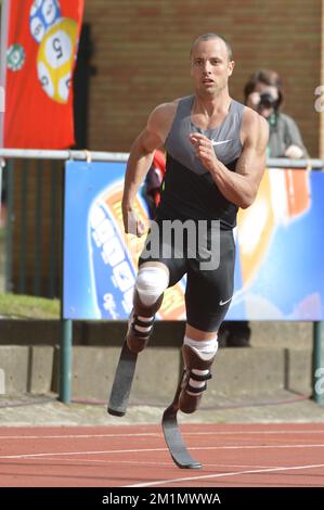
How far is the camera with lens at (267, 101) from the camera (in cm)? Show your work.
Edge pixels: (259, 101), (276, 101)
True size ≈ 15.1 cm
Apparent size = 276 - 259 = 17 px
Focal length ≈ 1580 px
Depth = focal length · true size / apparent size = 1580 · 15.1 / 17 = 1403.4 cm
